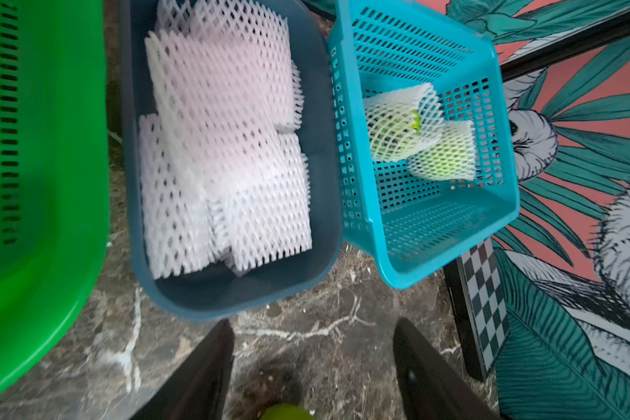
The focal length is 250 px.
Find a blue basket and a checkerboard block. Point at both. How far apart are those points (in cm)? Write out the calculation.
Blue basket: pixel (413, 221), depth: about 34.9 cm
Checkerboard block: pixel (471, 273), depth: about 44.8 cm
Difference in the image plane: about 17.3 cm
Depth difference = 44.8 - 34.9 = 9.9 cm
Straight-line distance = sqrt(difference in the image plane^2 + depth difference^2) = sqrt(17.3^2 + 9.9^2) = 19.9 cm
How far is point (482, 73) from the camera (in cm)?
41.2
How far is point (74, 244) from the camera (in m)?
0.11
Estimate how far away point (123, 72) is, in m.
0.15
